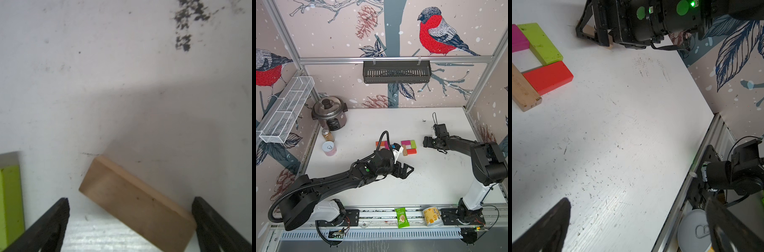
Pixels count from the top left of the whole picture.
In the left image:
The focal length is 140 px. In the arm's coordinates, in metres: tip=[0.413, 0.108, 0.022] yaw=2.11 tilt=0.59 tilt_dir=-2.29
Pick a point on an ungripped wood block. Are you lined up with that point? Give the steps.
Ungripped wood block: at (137, 205)
Where the gripper would land: (131, 205)
Gap right in the image ≈ 0.005 m
Gap up in the image ≈ 0.002 m
Image right, in the arm's axes = (cos(yaw), sin(yaw)) = (cos(2.11), sin(2.11)) = (-0.513, 0.858)
Image up, in the arm's axes = (-sin(yaw), cos(yaw)) = (-0.858, -0.513)
Move = gap right × image right + gap up × image up = 0.005 × (-0.513, 0.858) + 0.002 × (-0.858, -0.513) = (-0.004, 0.003) m
New position = tip + move = (0.413, 0.108) + (-0.004, 0.003) = (0.409, 0.111) m
Length of the move = √((-0.004)² + 0.003²) = 0.005 m
Lined up (within 0.02 m)? 0.005 < 0.02, so yes
